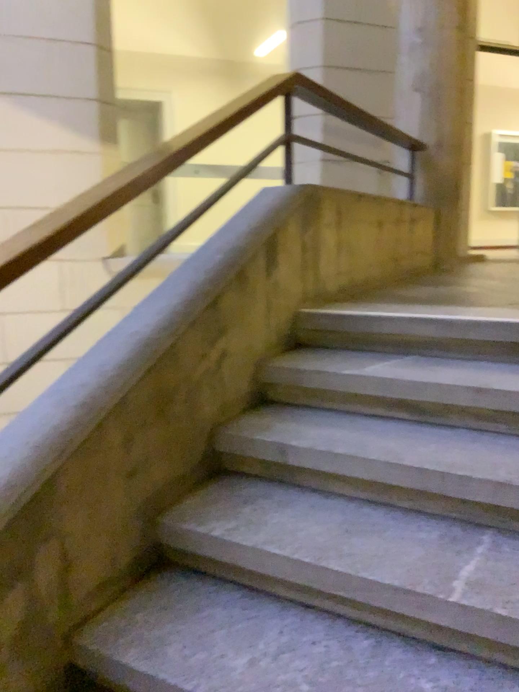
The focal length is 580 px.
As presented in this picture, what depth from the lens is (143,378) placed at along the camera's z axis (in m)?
1.58

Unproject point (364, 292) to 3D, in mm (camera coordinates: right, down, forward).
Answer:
(567, -247, 3086)

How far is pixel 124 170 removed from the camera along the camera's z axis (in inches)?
65.9

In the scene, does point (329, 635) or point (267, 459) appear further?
point (267, 459)

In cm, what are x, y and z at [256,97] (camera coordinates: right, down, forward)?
(-1, -91, 218)

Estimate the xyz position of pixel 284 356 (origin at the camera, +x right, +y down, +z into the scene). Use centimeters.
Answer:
(10, 7, 219)

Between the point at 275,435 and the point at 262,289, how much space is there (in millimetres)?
577

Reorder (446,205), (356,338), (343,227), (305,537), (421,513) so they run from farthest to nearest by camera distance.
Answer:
(446,205)
(343,227)
(356,338)
(421,513)
(305,537)

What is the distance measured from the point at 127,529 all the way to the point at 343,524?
22.6 inches

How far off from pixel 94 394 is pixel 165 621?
1.93 feet

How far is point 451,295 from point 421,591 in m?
2.05

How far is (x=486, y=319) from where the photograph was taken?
2.09 m

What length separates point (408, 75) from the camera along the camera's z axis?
4328 mm

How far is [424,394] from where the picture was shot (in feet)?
6.09

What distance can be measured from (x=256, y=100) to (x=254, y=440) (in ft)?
4.16

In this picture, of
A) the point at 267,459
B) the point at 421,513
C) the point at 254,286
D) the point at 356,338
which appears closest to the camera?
the point at 421,513

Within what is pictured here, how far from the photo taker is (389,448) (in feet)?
5.47

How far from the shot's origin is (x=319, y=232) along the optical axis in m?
2.55

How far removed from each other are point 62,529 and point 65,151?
3727mm

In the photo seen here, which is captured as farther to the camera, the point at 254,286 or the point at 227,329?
the point at 254,286

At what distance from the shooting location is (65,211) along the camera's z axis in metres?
1.48

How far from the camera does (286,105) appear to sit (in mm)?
2469

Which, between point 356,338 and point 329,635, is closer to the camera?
point 329,635
